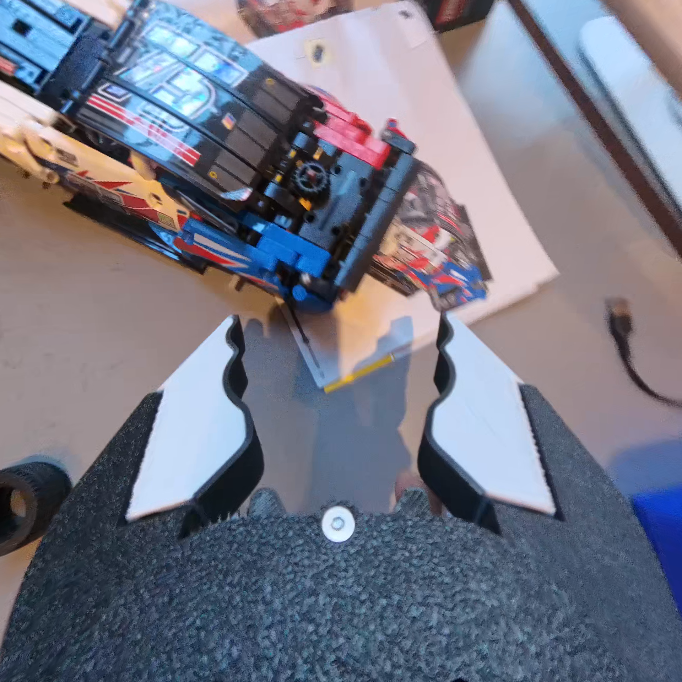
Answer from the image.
1. How far is pixel (x=546, y=349) from me, looking through this camera in m?
0.211 m
2. Which one is deeper in the image, pixel (x=627, y=145) or pixel (x=184, y=483)?
Pixel (x=627, y=145)
3. What's the depth of pixel (x=113, y=182) in this frame in m?
0.158 m
